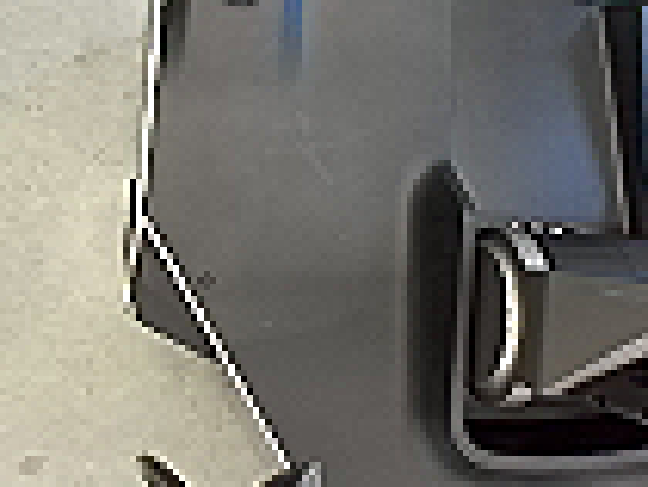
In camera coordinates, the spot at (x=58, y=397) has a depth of 704 mm.
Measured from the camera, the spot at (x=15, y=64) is 688 mm away.
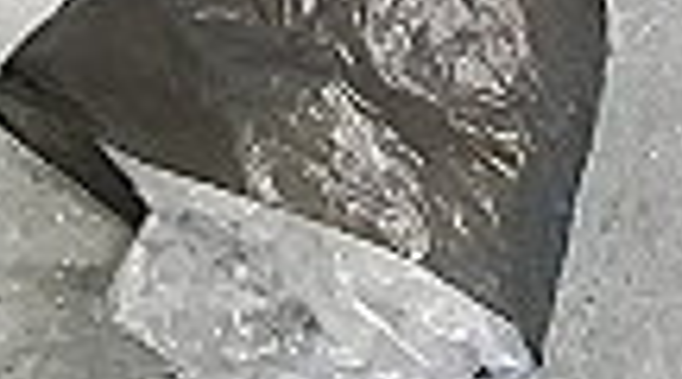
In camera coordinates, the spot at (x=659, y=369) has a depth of 579 mm.
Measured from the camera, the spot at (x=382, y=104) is 210 mm away.
